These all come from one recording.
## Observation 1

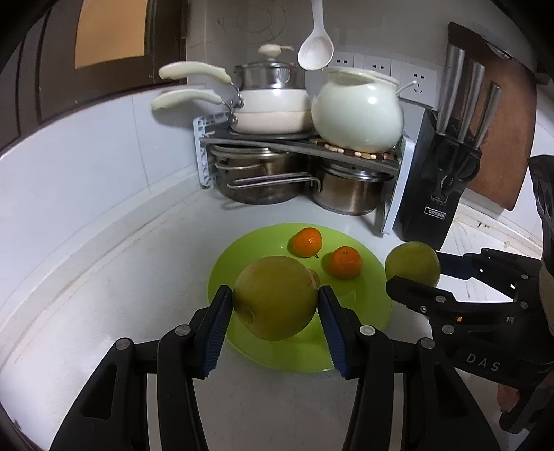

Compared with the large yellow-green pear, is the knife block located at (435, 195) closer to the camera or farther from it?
farther

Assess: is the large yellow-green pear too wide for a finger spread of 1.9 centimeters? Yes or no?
Yes.

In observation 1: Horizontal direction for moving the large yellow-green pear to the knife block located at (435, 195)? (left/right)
right

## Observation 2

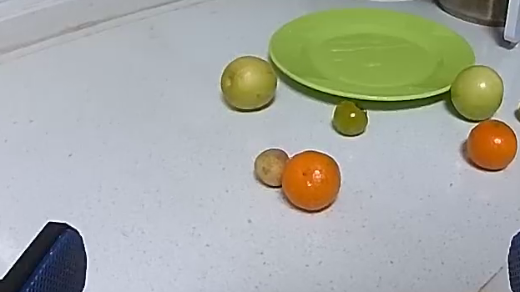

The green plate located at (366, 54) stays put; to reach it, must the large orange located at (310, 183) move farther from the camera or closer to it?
farther

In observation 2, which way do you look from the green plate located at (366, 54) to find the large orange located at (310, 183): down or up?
down

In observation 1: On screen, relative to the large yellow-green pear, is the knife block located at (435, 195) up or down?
up

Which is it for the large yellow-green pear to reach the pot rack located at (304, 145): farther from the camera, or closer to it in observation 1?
farther

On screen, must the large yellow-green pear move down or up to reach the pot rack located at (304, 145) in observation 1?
up

